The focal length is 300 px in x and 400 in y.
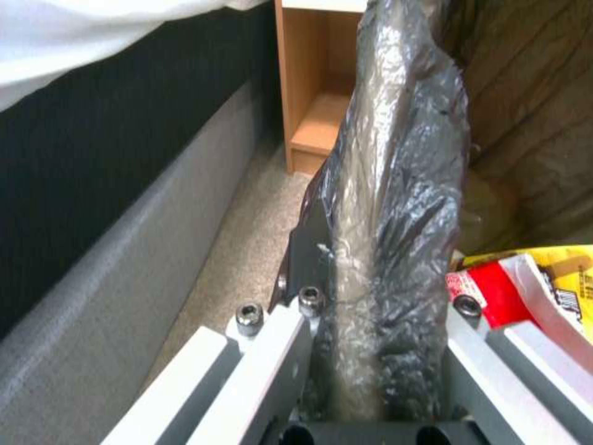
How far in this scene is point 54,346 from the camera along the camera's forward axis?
29.3 centimetres

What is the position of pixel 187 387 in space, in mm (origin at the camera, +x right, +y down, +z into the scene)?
(-28, 31, 76)

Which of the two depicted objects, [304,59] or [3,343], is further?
[304,59]

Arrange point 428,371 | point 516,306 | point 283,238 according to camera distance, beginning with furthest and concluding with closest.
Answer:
point 283,238
point 516,306
point 428,371

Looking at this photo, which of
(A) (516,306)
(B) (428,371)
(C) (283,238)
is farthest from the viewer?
(C) (283,238)

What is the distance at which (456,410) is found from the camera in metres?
0.083

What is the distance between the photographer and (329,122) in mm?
702

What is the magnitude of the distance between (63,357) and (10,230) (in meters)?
0.112

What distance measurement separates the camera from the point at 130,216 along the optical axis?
37.0 cm

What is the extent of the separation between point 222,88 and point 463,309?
18.51 inches

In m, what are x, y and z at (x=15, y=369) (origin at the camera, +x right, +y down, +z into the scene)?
(-0.255, 0.097, 0.269)

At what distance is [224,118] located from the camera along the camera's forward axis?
55.4cm

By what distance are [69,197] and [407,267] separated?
0.328 meters

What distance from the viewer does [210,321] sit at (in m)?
0.512

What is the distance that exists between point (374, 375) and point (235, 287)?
1.568 feet

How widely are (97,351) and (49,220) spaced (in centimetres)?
13.4

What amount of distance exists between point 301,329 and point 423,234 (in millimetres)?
45

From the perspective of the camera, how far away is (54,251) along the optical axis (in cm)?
28.9

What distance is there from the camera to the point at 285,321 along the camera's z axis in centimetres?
9.4

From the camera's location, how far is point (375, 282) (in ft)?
0.320

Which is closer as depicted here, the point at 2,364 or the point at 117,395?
the point at 2,364

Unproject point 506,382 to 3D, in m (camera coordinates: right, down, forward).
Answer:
(0.052, 0.029, 0.073)

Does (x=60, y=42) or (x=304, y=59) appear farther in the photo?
(x=304, y=59)
